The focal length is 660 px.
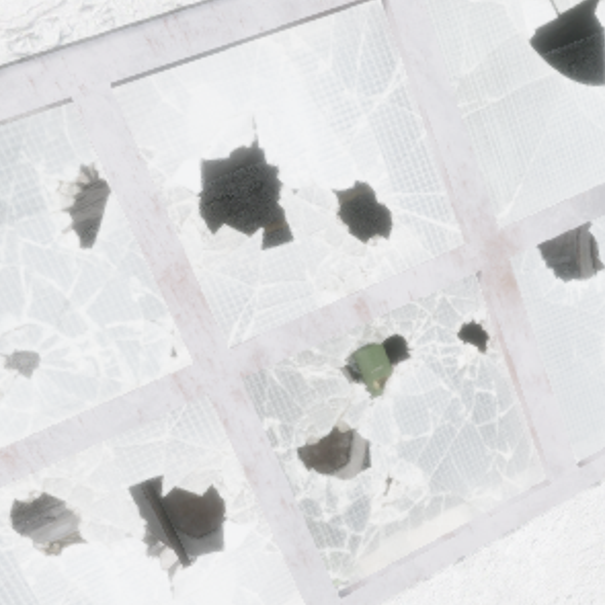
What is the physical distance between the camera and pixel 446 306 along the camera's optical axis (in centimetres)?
1573

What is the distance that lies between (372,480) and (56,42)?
9661 millimetres

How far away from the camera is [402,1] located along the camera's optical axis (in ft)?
9.22

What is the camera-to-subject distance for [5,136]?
9.29m

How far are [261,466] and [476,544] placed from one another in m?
1.09

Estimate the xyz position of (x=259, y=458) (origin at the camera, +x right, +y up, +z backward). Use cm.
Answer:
(-17, -65, -264)

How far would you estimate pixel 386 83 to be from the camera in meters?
16.8

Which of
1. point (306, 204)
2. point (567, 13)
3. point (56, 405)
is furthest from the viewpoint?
point (306, 204)

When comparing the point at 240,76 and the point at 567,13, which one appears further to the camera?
the point at 567,13

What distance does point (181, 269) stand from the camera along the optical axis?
102 inches

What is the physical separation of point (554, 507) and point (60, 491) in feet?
63.1

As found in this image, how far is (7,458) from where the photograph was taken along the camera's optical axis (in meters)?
2.42

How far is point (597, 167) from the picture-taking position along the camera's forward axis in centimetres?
1064

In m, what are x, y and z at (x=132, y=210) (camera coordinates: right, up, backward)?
(-0.63, 0.32, -2.55)

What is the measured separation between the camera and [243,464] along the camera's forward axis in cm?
262

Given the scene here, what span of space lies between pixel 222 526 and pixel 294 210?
1370 cm

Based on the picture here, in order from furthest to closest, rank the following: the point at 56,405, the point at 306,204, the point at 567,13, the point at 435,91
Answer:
the point at 306,204 → the point at 56,405 → the point at 567,13 → the point at 435,91

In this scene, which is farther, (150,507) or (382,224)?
(382,224)

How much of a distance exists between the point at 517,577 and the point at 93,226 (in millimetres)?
18795

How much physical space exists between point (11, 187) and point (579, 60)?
19.9 m

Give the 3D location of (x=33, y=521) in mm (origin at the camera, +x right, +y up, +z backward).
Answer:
(-7257, -6040, -17475)

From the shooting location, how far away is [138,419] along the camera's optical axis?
2536mm

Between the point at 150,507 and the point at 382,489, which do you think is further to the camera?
the point at 382,489
